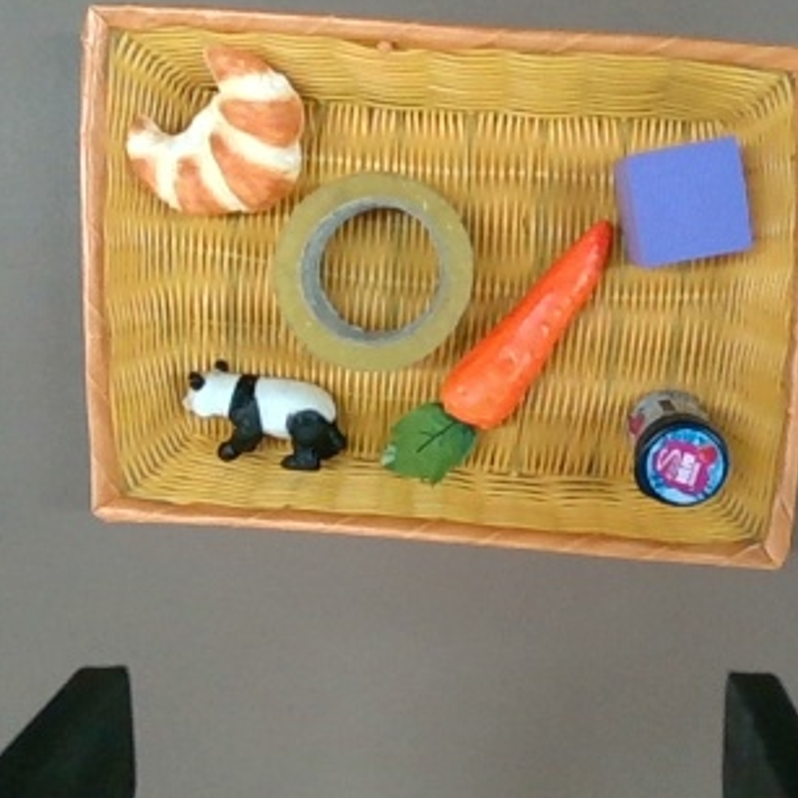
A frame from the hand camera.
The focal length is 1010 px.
Going straight to the toy carrot from the purple cube at (682, 196), does the wrist move toward the image's right or left side?
=> Left
A snug case is made for the tape and another for the whole tray at (515, 120). Which case should the gripper reach for to store the tape, the smaller box or the bigger box?
=> The smaller box
In a mirrored copy of the camera image, which side of the tape would the purple cube at (682, 196) appear on: right or left?
=> Left
Suppose the length of the whole tray at (515, 120) minus the length of the tape came out below zero. Must something have gone wrong?
=> Yes
After a horizontal flip of this frame, like a selfie preview, where would the croissant appear: right or left?
=> Right
Compared with the toy carrot, does the croissant have more room between it and the photo's bottom edge?
=> Yes
